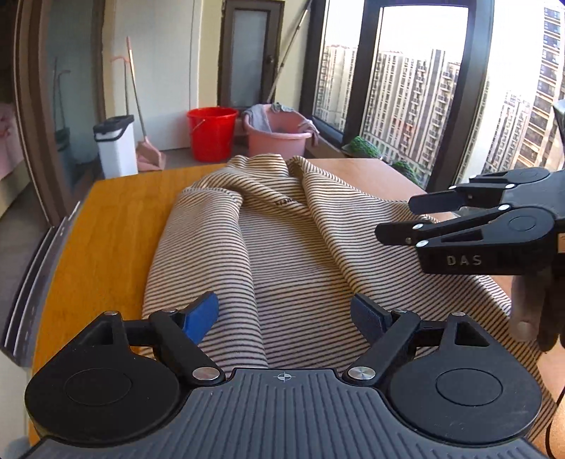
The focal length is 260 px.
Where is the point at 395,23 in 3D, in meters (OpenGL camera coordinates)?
(0.561, 1.037, -0.893)

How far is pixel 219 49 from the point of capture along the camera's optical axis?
1473mm

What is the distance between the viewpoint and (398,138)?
3.642 feet

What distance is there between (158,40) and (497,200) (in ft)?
6.39

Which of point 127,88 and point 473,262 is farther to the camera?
point 127,88

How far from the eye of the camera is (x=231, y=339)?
0.12 meters

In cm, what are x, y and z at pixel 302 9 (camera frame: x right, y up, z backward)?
(14.7, 163.6, -139.4)

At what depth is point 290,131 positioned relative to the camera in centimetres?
168.3

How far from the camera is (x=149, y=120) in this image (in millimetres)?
1583

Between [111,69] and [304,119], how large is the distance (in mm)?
1400

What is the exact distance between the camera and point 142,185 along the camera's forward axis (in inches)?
13.82

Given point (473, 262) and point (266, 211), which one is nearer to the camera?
point (473, 262)

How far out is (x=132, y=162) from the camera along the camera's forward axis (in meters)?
1.35

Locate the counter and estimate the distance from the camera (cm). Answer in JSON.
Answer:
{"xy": [102, 240], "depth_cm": 25.0}

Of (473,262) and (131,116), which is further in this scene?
(131,116)

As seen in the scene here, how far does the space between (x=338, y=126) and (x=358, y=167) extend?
1.30 m

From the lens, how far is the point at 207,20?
4.264ft
